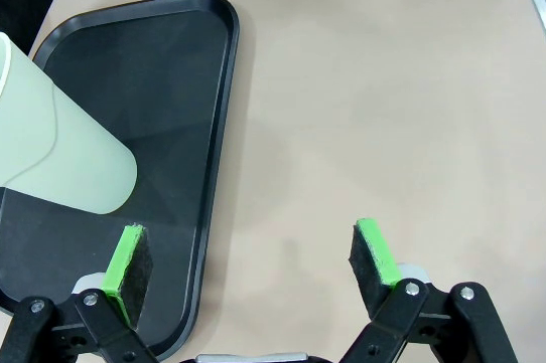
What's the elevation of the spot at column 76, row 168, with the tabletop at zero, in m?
Its height is 0.076 m.
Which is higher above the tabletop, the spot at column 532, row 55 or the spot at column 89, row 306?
It's the spot at column 89, row 306.
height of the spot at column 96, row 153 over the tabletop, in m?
Its height is 0.061 m.
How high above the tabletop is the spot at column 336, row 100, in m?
Its height is 0.000 m.
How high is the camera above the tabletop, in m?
It's 0.255 m up.
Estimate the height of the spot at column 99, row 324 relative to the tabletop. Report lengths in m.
It's 0.170 m up.
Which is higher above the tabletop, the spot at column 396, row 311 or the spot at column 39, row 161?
It's the spot at column 396, row 311.
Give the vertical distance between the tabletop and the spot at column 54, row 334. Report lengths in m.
It's 0.172 m up.
